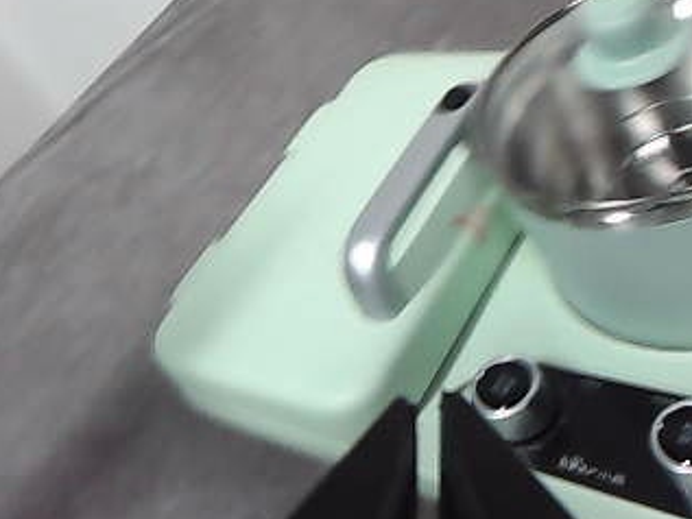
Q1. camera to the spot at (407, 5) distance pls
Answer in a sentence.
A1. I'd say 33.5 in.

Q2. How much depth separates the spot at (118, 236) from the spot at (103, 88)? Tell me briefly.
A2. Looks like 8.6 in.

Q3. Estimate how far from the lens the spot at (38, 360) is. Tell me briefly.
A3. Close to 29.4 in.

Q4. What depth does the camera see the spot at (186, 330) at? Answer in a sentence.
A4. The spot at (186, 330) sits about 21.2 in away.

